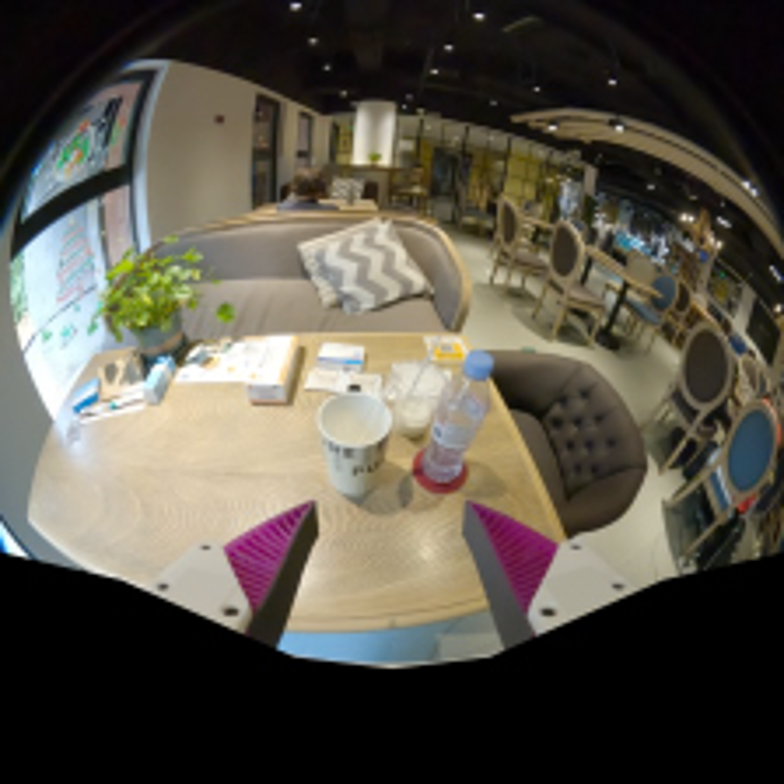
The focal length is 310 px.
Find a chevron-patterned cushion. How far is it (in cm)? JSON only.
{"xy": [372, 267], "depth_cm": 124.5}
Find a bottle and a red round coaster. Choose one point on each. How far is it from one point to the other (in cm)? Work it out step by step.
Bottle: pixel (463, 404), depth ≈ 33.9 cm
Red round coaster: pixel (421, 477), depth ≈ 46.1 cm
Difference in the image plane ≈ 12.5 cm
Depth difference = 46.1 - 33.9 = 12.2 cm
Total distance = √(difference in the image plane² + depth difference²) = √(12.5² + 12.2²) = 17.5 cm
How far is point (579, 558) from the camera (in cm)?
8.1
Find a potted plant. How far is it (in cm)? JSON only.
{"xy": [145, 295], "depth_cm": 44.7}
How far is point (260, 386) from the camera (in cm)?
51.1
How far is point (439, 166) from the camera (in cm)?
472.8
